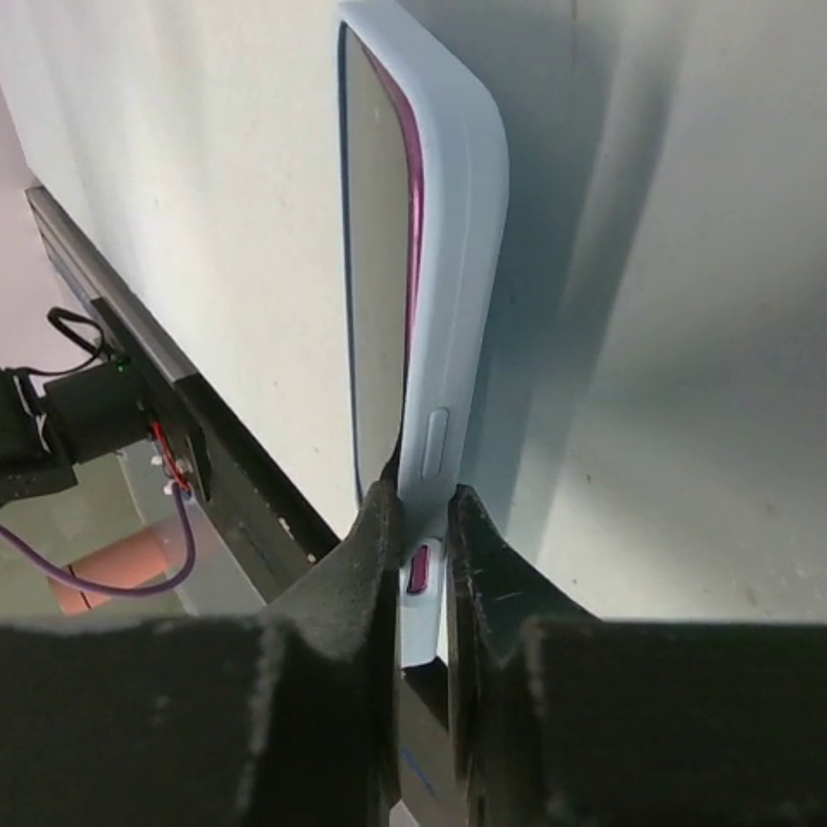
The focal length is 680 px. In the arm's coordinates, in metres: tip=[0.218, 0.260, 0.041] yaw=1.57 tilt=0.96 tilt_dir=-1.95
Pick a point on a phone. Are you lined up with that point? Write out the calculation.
Phone: at (421, 128)
Going straight down, the gripper lands at: (520, 450)
Offset right in the image ~ 0.008 m, after correcting for the viewing angle (in raw pixels, the point is left of the landing spot)
Offset up in the image ~ 0.078 m
Image right, in the arm's axes = (cos(yaw), sin(yaw)) = (cos(1.57), sin(1.57)) = (0.001, 1.000)
Image up, in the arm's axes = (-sin(yaw), cos(yaw)) = (-1.000, 0.001)
Move = offset right * image right + offset up * image up = 0.008 * (0.001, 1.000) + 0.078 * (-1.000, 0.001) = (-0.078, 0.008) m
Target = tip + move = (0.218, 0.260) + (-0.078, 0.008) = (0.140, 0.268) m
Length of the move = sqrt((-0.078)**2 + 0.008**2) = 0.078 m
Lined up (within 0.02 m)? 0.078 >= 0.02, so no
